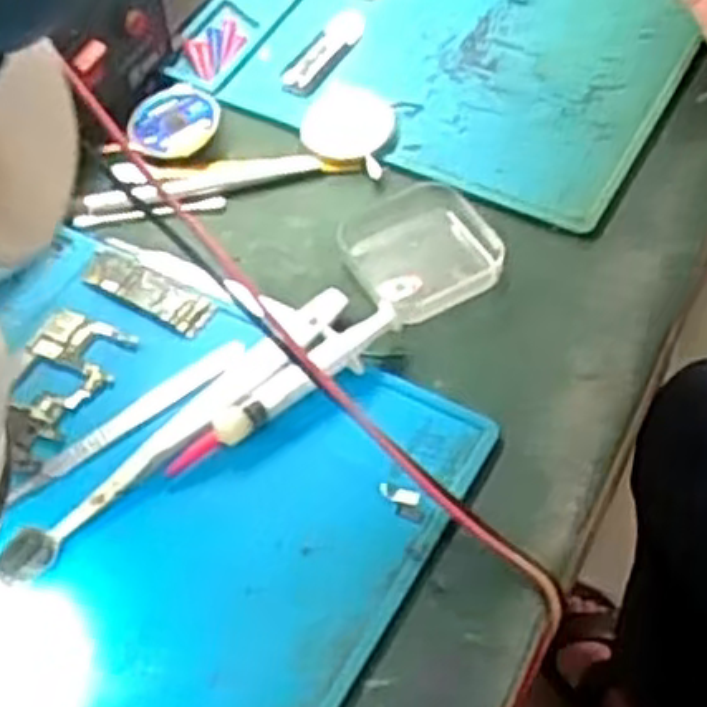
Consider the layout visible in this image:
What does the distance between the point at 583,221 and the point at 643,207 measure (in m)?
0.028

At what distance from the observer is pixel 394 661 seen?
1.317 feet

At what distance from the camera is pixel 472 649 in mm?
403

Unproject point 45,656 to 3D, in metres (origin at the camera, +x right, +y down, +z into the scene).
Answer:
(-0.112, 0.110, 0.401)

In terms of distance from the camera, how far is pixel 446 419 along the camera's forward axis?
0.457 meters

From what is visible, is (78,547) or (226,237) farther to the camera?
(226,237)

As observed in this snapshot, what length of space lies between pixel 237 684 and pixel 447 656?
77 millimetres

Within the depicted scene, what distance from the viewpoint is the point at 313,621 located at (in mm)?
410

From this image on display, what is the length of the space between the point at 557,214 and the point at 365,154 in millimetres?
96

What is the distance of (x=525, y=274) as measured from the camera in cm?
50.6

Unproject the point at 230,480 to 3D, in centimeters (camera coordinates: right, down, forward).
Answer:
(-4.9, 5.1, 44.2)

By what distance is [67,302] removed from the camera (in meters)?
0.497

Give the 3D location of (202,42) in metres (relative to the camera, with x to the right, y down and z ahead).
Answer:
(-0.079, -0.163, 0.593)

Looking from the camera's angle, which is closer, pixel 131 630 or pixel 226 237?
pixel 131 630

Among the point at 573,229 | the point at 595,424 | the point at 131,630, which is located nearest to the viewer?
the point at 131,630

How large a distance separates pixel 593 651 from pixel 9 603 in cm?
80.7

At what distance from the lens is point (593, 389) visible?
46.4 centimetres

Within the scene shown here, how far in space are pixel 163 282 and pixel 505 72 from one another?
8.37 inches

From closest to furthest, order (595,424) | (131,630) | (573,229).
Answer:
1. (131,630)
2. (595,424)
3. (573,229)

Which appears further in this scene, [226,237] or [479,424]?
[226,237]

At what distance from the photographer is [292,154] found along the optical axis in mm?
554

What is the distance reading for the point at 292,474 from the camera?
0.445 m

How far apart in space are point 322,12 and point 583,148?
0.544 feet
